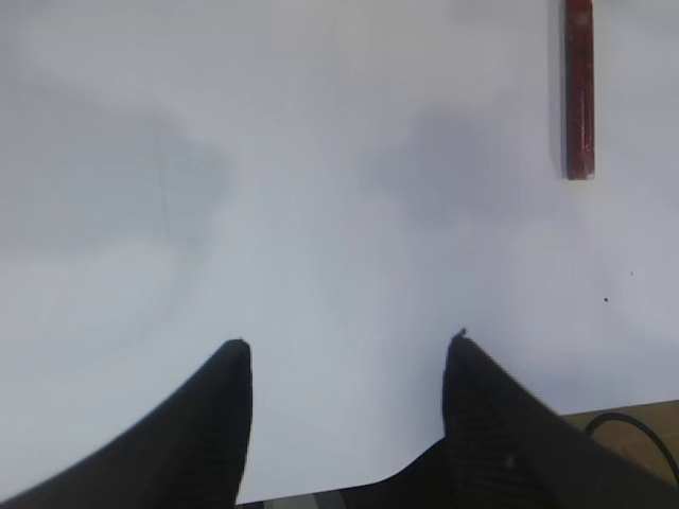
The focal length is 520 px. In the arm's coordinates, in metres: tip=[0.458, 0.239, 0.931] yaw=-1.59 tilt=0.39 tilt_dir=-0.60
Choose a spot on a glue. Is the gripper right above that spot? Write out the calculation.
Glue: at (578, 86)
Where the gripper would land: (279, 283)
Error right in the picture ≈ 0.167 m
Error up in the picture ≈ 0.109 m
Picture right, in the arm's axes = (cos(yaw), sin(yaw)) = (cos(-1.59), sin(-1.59)) = (-0.019, -1.000)
Picture up, in the arm's axes = (-sin(yaw), cos(yaw)) = (1.000, -0.019)
Move = error right × picture right + error up × picture up = 0.167 × (-0.019, -1.000) + 0.109 × (1.000, -0.019) = (0.106, -0.169) m
Goal = tip + move = (0.458, 0.239) + (0.106, -0.169) = (0.564, 0.070) m
Distance to move = √(0.106² + (-0.169)²) = 0.199 m
Lined up (within 0.02 m)? 0.199 ≥ 0.02, so no
